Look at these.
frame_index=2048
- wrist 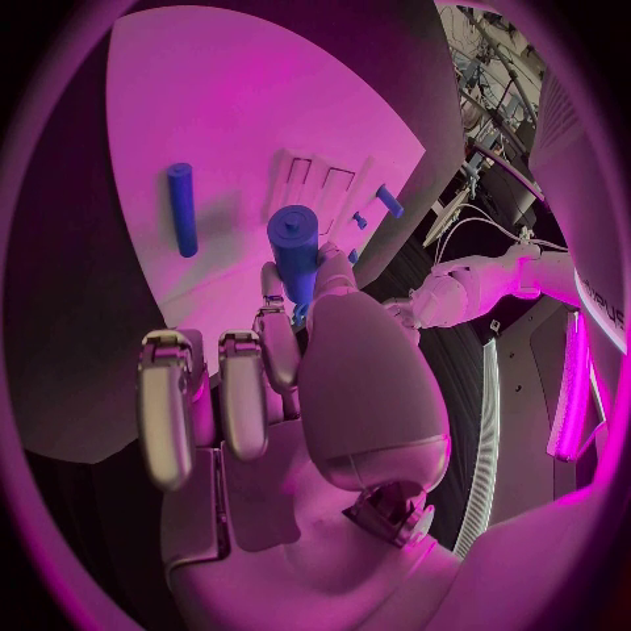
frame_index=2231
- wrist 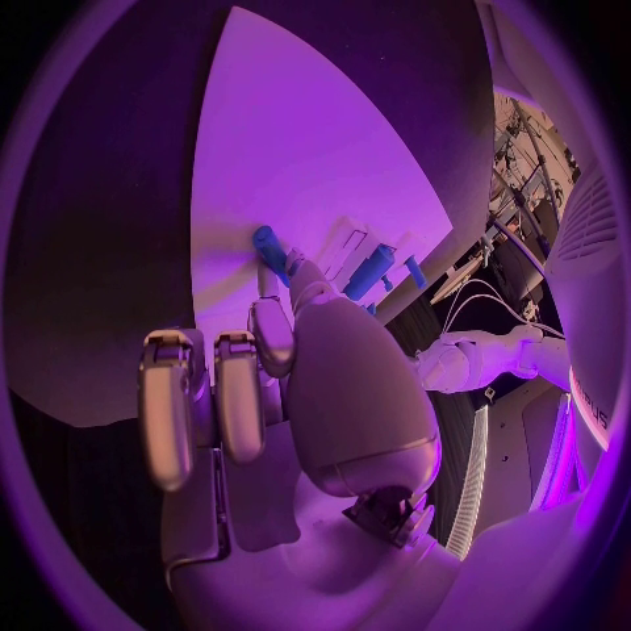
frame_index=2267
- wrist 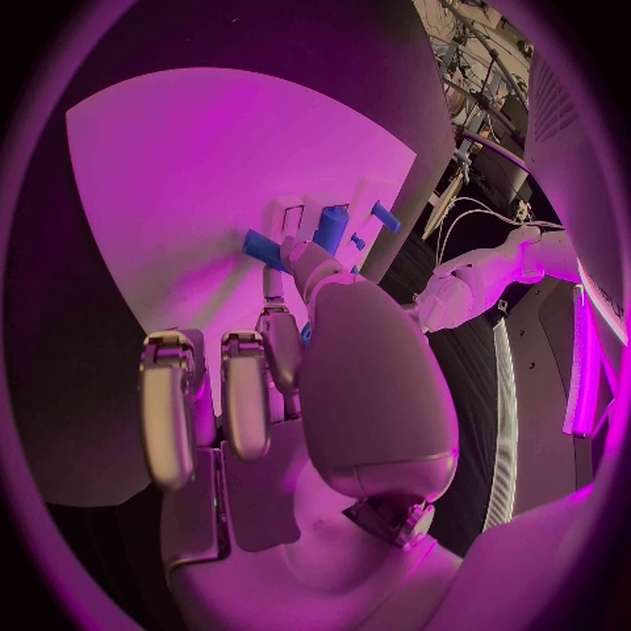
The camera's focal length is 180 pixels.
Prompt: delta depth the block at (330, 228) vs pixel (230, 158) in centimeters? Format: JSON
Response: {"answer_cm": 6.5}

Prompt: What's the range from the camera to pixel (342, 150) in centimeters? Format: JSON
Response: {"answer_cm": 12.8}

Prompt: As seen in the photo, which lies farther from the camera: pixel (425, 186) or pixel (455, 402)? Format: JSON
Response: {"answer": "pixel (455, 402)"}

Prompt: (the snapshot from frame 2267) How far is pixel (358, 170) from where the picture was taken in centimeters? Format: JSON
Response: {"answer_cm": 15.9}

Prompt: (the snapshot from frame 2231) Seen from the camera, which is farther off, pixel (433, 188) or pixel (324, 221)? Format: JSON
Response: {"answer": "pixel (433, 188)"}

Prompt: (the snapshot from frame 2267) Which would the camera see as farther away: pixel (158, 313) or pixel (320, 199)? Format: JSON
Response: {"answer": "pixel (320, 199)"}

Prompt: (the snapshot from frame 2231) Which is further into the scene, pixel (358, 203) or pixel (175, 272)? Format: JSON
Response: {"answer": "pixel (358, 203)"}

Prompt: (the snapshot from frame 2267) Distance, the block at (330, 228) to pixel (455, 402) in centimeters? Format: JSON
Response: {"answer_cm": 152.8}

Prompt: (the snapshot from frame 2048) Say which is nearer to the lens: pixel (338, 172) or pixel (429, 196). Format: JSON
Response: {"answer": "pixel (338, 172)"}

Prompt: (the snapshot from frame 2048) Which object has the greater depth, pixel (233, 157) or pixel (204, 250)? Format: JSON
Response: {"answer": "pixel (204, 250)"}

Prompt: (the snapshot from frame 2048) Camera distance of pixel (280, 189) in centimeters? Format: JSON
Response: {"answer_cm": 12.6}

